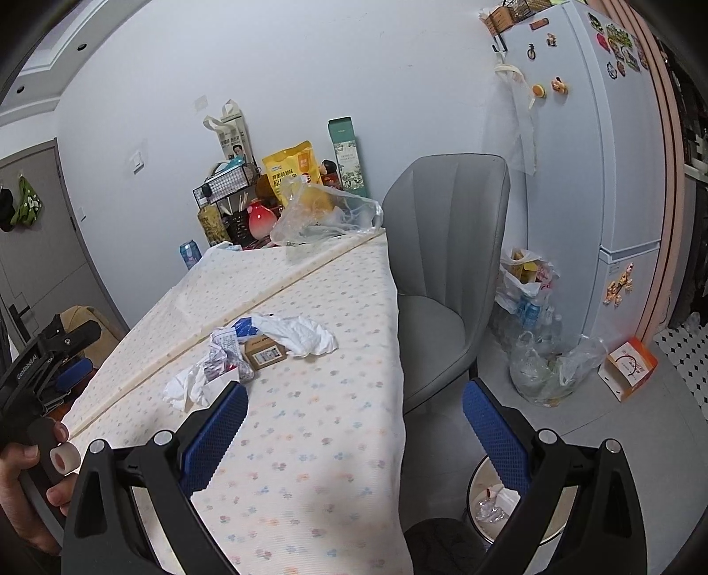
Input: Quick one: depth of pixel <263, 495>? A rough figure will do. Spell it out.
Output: Seven inches
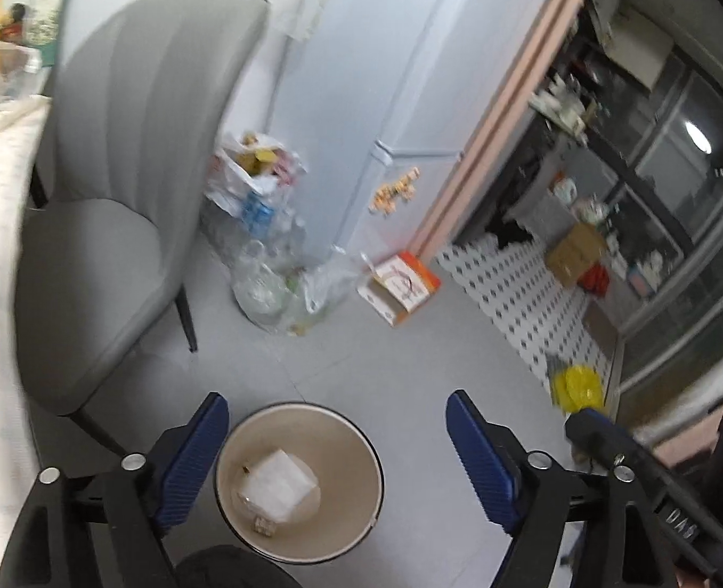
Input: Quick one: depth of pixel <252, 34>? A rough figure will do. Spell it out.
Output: Thirteen inches
